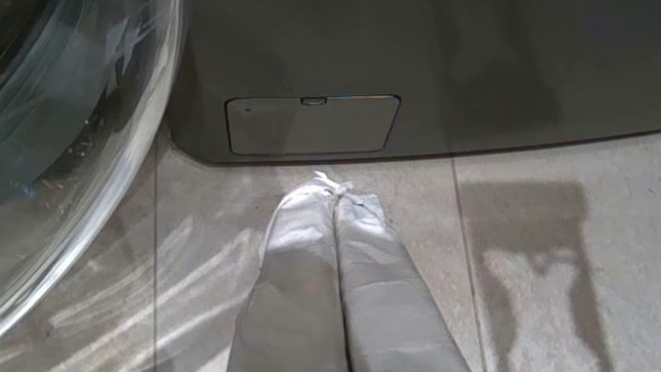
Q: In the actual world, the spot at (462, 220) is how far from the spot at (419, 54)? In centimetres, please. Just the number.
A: 23.2
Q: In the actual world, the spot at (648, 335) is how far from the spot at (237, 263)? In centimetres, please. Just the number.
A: 43.2
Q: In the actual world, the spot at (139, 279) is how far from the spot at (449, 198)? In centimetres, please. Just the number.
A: 34.6
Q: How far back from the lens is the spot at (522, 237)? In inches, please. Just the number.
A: 29.1
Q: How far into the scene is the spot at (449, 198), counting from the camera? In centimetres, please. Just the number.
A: 74.9
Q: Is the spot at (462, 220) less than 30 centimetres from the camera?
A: No
